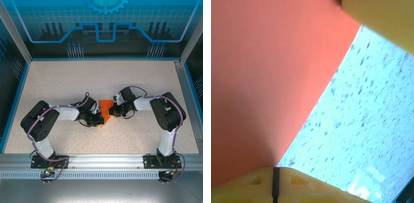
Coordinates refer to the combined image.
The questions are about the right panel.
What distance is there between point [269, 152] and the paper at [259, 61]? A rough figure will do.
Roughly 4 cm
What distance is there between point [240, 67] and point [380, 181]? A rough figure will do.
Roughly 20 cm
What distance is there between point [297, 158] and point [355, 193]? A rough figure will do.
Roughly 10 cm
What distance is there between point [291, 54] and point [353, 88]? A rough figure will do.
Roughly 5 cm
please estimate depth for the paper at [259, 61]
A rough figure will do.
Roughly 7 cm
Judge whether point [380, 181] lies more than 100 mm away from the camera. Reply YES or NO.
YES
